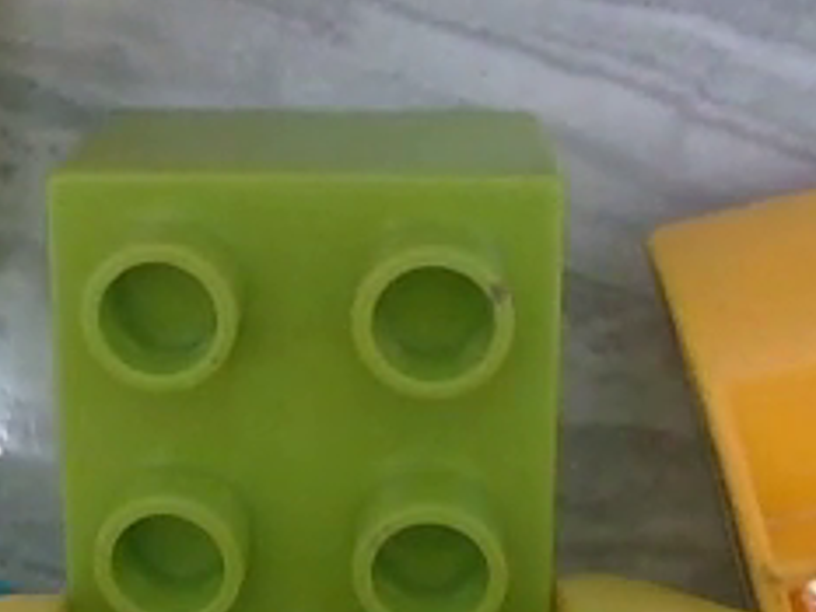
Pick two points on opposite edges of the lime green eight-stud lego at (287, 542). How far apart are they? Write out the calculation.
Real span: about 3.1 cm
Edges: (68, 542), (555, 542)
Span in the image = 555 - 68 = 487 px
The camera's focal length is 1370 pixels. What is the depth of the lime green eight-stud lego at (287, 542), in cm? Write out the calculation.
Depth = focal length * real span / span in the image = 1370 * 3.1 / 487 = 8.7 cm
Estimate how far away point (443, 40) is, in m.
0.098
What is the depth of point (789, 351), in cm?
8.4
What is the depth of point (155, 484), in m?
0.085
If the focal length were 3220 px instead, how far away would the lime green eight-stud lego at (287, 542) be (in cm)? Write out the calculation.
Depth = focal length * real span / span in the image = 3220 * 3.1 / 487 = 20.5 cm
